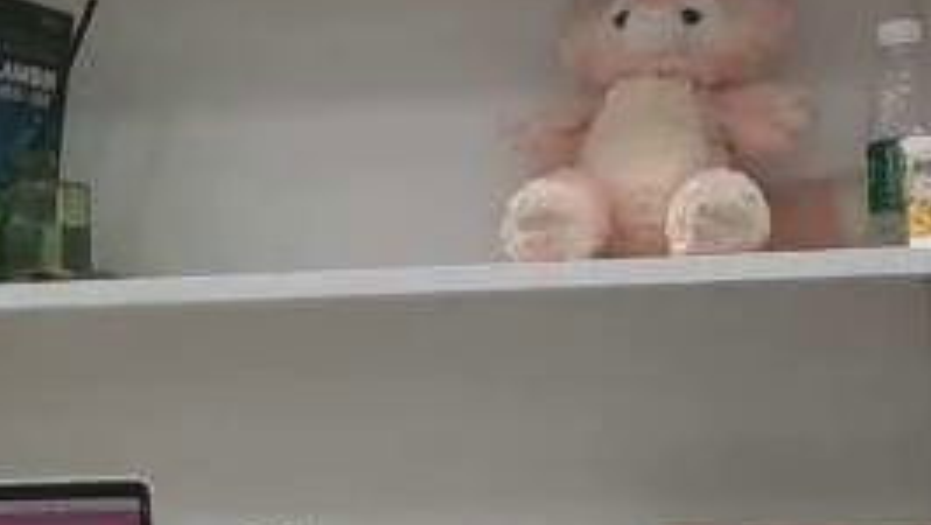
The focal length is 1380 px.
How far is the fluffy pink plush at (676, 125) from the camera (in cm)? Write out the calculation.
True size ≈ 18.8 cm
Edges: (567, 99), (788, 152)
Size in the image = √((788 - 567)² + (152 - 99)²) = 227 px
Depth = focal length × true size / size in the image = 1380 × 18.8 / 227 = 114.3 cm
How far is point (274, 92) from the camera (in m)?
1.24
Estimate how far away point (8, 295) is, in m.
1.01
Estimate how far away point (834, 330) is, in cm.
118.1
